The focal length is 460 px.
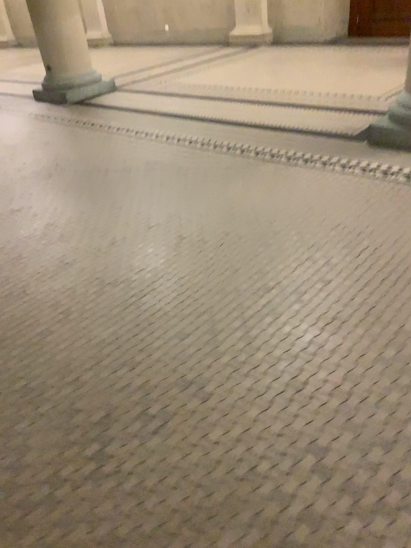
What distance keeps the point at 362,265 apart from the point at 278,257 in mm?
331

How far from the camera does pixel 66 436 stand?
1.26m

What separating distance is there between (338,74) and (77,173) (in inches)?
122

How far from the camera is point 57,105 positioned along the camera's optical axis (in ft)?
16.2

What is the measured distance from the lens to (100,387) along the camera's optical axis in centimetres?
139

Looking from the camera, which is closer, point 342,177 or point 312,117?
point 342,177

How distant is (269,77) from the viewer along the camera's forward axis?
490 cm

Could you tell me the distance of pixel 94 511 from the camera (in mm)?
1067

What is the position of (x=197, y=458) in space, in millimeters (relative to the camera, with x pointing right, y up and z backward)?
(-19, -483, -1157)

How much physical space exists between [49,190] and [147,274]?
4.28 feet

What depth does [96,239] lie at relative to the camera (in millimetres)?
2211

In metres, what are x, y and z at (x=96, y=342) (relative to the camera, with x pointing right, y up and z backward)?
(-0.37, -0.26, -1.57)

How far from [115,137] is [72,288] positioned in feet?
7.03

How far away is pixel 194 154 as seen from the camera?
3.12 meters

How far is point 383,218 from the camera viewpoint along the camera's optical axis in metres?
2.06

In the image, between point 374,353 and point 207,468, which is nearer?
point 207,468

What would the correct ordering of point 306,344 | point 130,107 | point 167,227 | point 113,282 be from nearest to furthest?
1. point 306,344
2. point 113,282
3. point 167,227
4. point 130,107

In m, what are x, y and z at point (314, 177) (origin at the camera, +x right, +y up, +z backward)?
(0.61, 0.50, -2.54)

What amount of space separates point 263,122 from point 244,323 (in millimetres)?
2391

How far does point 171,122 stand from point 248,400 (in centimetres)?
303

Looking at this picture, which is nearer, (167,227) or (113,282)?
(113,282)

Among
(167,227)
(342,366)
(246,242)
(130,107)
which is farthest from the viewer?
(130,107)

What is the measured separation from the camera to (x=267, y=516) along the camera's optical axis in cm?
102
